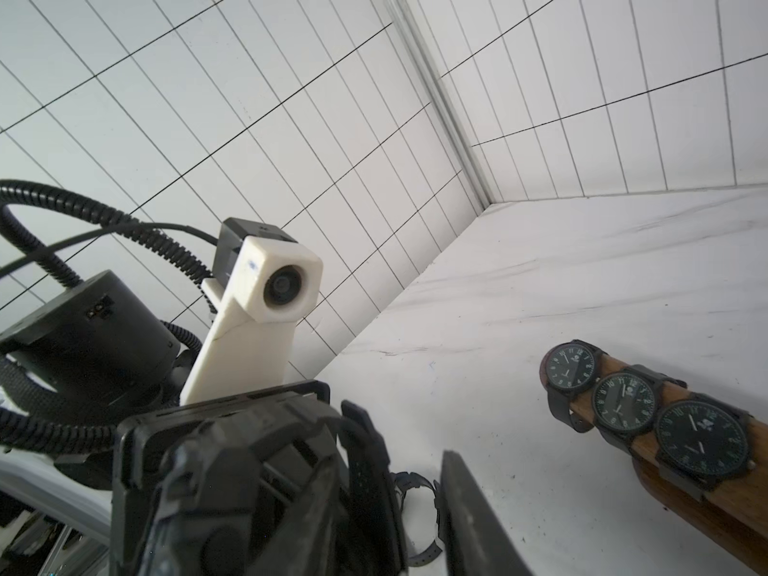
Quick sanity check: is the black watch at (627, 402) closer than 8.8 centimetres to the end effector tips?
No.
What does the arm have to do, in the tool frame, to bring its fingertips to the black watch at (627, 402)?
Right 16.6 centimetres, down 8.1 centimetres, forward 10.7 centimetres.
